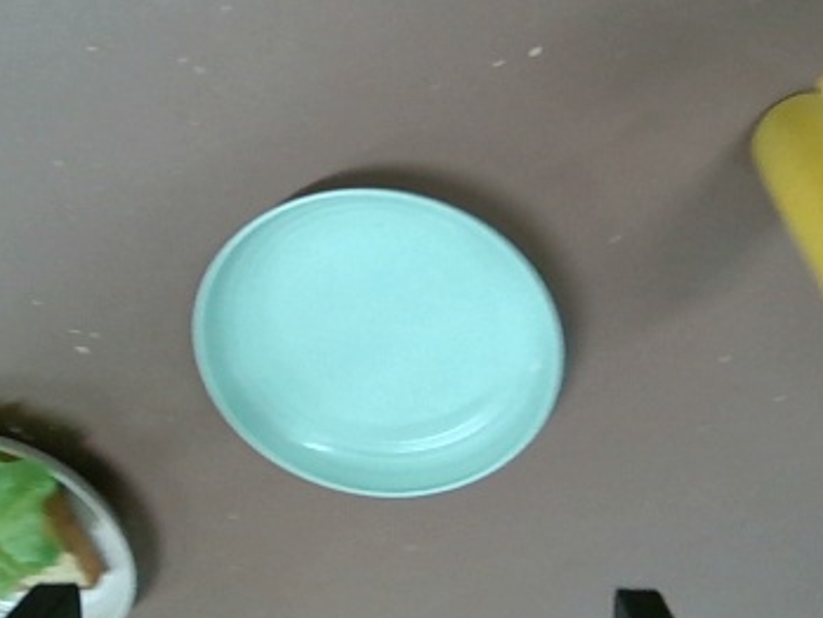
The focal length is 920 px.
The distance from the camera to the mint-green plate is 516mm.
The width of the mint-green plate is 201mm.
